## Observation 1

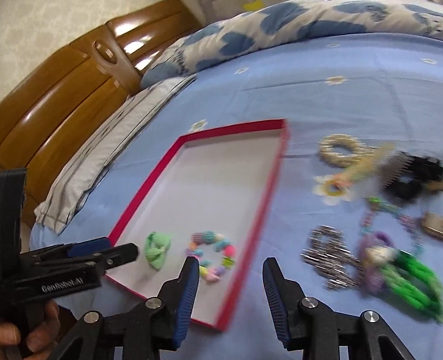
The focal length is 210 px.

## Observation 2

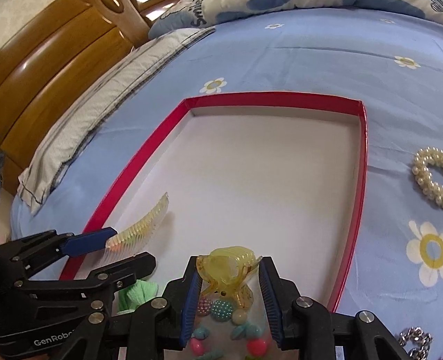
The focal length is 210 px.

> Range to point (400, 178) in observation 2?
0.124 metres
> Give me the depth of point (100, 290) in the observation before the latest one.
0.247 metres
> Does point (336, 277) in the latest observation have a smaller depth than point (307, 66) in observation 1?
yes
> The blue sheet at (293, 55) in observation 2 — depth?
0.299 metres
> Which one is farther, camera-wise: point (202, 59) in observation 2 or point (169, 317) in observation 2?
point (202, 59) in observation 2
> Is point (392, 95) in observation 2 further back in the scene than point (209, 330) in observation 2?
yes
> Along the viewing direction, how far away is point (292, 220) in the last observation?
0.141 metres
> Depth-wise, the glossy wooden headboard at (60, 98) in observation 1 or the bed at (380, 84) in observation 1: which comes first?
the bed
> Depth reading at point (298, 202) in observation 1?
0.220 metres
